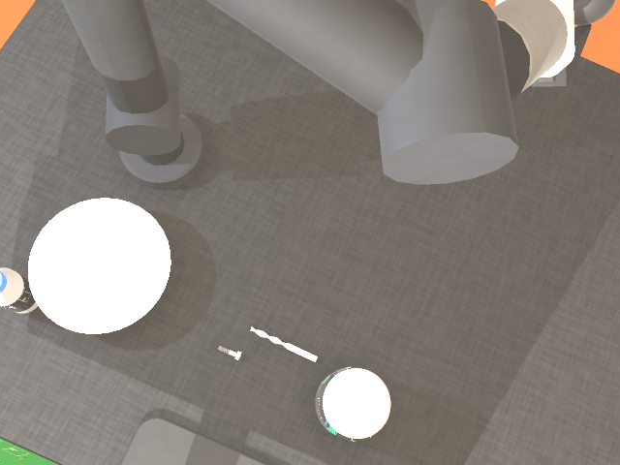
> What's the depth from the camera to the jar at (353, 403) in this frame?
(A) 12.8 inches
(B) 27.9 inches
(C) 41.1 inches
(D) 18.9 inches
(B)
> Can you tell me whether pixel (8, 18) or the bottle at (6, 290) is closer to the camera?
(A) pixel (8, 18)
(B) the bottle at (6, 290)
(B)
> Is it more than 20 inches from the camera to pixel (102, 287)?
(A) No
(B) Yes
(B)
